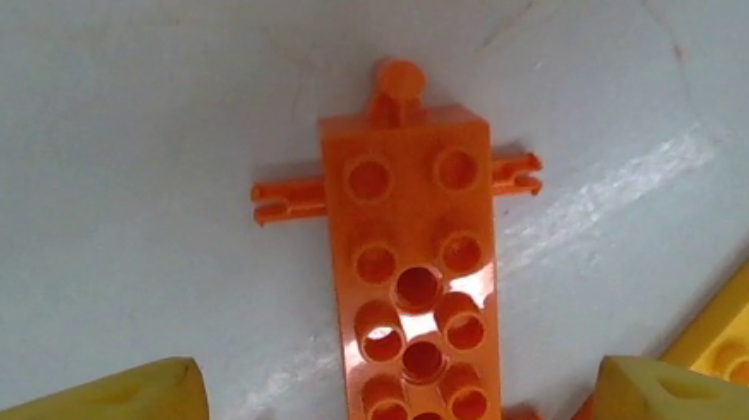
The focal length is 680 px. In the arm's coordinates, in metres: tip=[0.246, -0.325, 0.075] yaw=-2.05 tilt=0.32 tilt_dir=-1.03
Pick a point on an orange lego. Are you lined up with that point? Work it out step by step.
Orange lego: pixel (412, 180)
Going straight down, the gripper lands at: (367, 295)
Gap right in the image ≈ 0.009 m
Gap up in the image ≈ 0.022 m
Image right, in the arm's axes = (cos(yaw), sin(yaw)) = (cos(-2.05), sin(-2.05)) = (-0.461, -0.887)
Image up, in the arm's axes = (-sin(yaw), cos(yaw)) = (0.887, -0.461)
Move = gap right × image right + gap up × image up = 0.009 × (-0.461, -0.887) + 0.022 × (0.887, -0.461) = (0.015, -0.018) m
Goal = tip + move = (0.246, -0.325) + (0.015, -0.018) = (0.261, -0.343) m
Distance to move = √(0.015² + (-0.018)²) = 0.023 m
Lined up (within 0.02 m)? 0.023 ≥ 0.02, so no
